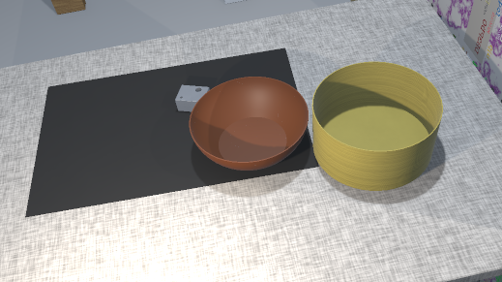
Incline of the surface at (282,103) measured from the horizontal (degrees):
56
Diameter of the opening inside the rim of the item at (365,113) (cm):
23
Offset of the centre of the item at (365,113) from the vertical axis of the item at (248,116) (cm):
24
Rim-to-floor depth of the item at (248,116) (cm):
7
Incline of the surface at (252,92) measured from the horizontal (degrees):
61
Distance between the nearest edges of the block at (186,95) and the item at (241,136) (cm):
4
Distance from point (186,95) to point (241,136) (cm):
16
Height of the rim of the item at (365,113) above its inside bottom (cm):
11
